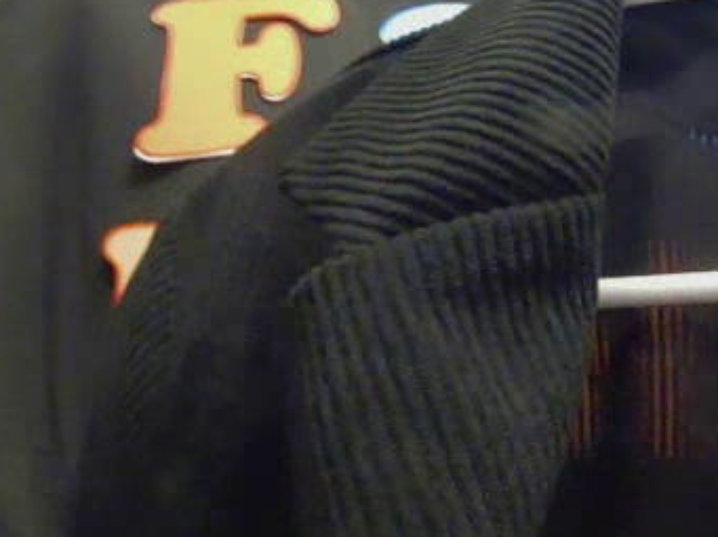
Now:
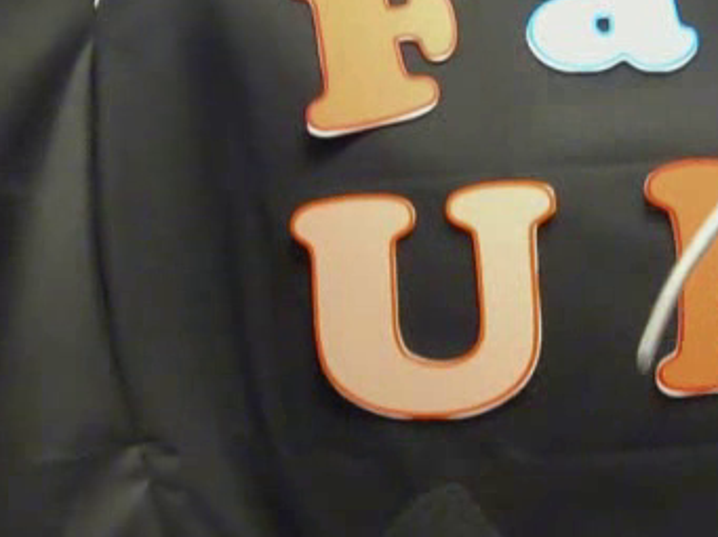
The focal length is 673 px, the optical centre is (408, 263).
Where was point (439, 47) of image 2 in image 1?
[276, 87]
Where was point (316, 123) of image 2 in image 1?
[145, 148]
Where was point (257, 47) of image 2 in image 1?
[112, 68]
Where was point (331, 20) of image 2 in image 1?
[183, 50]
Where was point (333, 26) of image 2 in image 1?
[183, 56]
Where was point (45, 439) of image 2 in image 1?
out of view
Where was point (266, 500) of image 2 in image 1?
[45, 510]
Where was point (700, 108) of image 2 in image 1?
hidden
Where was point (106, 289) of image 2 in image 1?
out of view
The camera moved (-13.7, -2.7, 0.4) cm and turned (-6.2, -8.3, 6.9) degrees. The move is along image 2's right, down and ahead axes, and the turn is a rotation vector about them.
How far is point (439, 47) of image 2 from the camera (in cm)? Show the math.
Same point in image 1: (276, 87)
Lens distortion: too large to triangulate
Estimated depth ~ 87.2 cm
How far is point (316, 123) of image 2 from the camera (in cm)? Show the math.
Same point in image 1: (145, 148)
Lens distortion: too large to triangulate
Estimated depth ~ 88.2 cm
